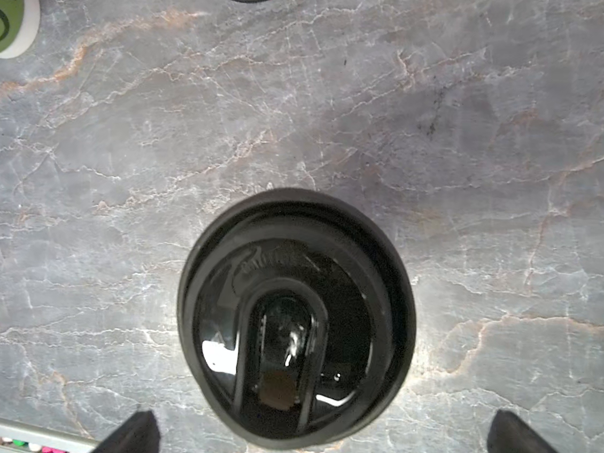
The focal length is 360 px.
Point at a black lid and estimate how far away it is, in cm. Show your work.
Pixel: (297, 326)
Edge pixels: (192, 369), (401, 265)
Size in the image = √((401 - 192)² + (369 - 265)²) = 233 px
Physical size ≈ 7.7 cm
Distance from the camera = focal length × physical size / size in the image = 360 × 7.7 / 233 = 11.9 cm
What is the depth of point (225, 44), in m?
0.235
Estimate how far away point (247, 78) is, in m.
0.235
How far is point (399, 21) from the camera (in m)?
0.218
